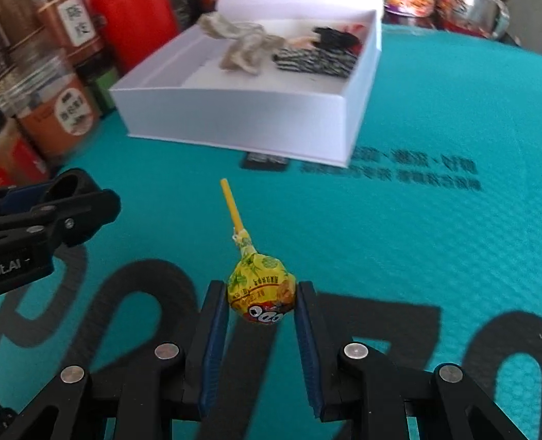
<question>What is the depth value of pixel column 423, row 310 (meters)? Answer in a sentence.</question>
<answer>From where the picture was taken, pixel column 423, row 310 is about 0.149 m away.</answer>
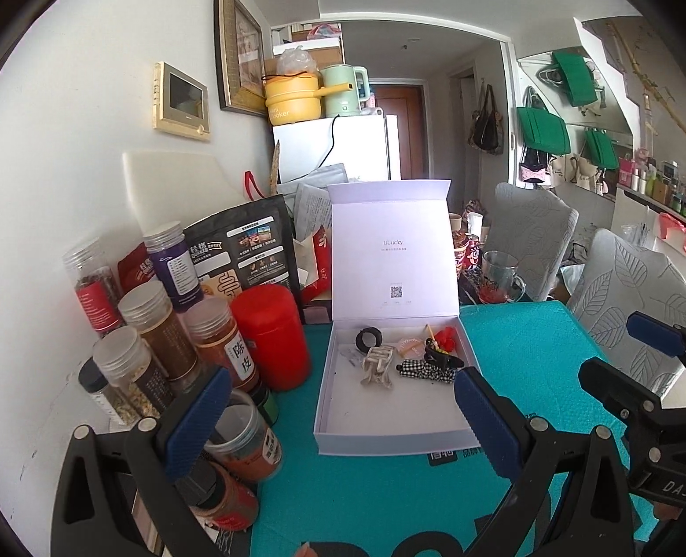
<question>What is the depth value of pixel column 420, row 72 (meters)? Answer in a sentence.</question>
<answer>From where the picture was taken, pixel column 420, row 72 is about 2.593 m away.</answer>
